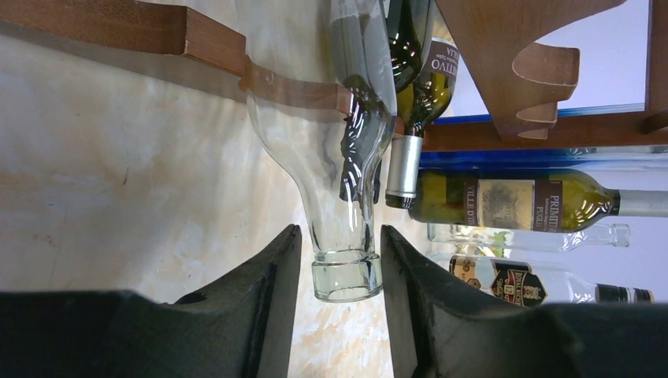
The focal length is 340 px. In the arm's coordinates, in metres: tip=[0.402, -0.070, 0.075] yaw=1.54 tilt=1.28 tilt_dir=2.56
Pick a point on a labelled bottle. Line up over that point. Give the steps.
Labelled bottle: pixel (534, 200)
Where the gripper would land: (233, 230)
Offset right in the picture ≈ 0.298 m
Offset up in the picture ≈ 0.028 m
Picture right, in the arm's axes = (cos(yaw), sin(yaw)) = (cos(1.54), sin(1.54)) = (0.031, 1.000)
Picture up, in the arm's axes = (-sin(yaw), cos(yaw)) = (-1.000, 0.031)
Move = offset right * picture right + offset up * picture up = 0.298 * (0.031, 1.000) + 0.028 * (-1.000, 0.031) = (-0.019, 0.299) m
Goal = tip + move = (0.402, -0.070) + (-0.019, 0.299) = (0.383, 0.229) m
Distance to move = sqrt((-0.019)^2 + 0.299^2) = 0.300 m
Already lined up (within 0.02 m)? 0.300 >= 0.02, so no
